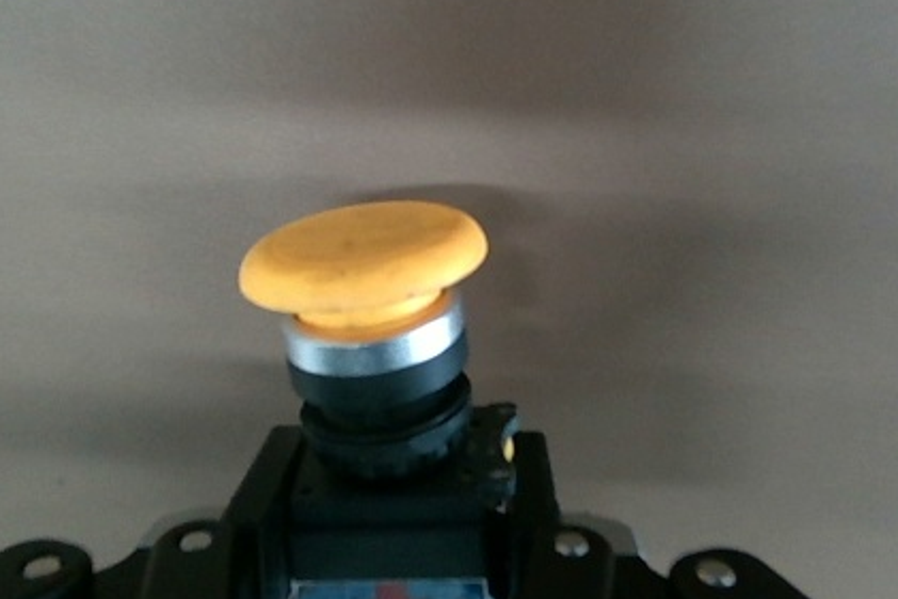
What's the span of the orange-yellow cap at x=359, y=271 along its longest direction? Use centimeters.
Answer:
4.0 cm
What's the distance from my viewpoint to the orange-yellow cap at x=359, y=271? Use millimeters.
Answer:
128 mm
